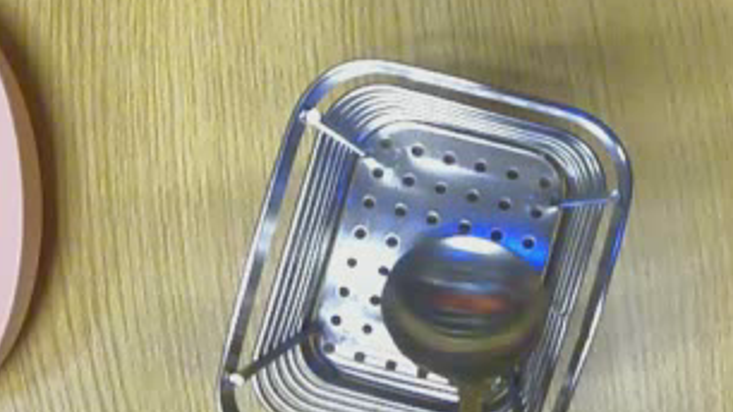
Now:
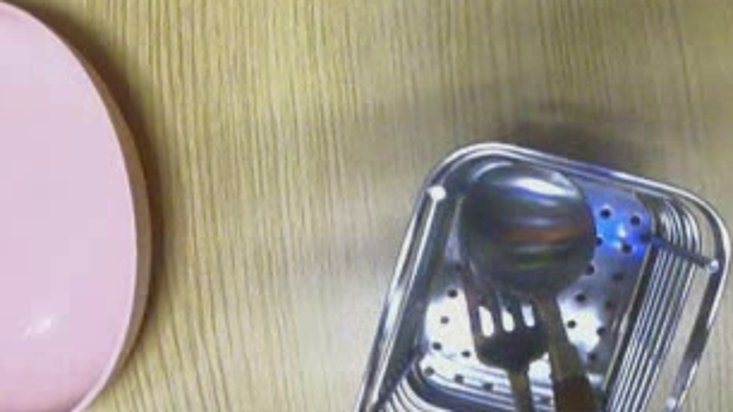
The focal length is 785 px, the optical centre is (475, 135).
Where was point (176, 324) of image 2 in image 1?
[69, 306]
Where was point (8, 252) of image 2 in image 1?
out of view
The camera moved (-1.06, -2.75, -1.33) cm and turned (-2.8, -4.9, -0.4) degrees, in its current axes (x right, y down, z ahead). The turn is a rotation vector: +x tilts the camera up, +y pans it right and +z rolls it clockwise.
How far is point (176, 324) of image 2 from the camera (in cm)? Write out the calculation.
Match in image 1: (69, 306)
Lens distortion: too large to triangulate
Depth ≈ 29.3 cm
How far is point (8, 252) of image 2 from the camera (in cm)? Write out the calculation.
Match in image 1: out of view, so can't triangulate
Depth ≈ 29.4 cm
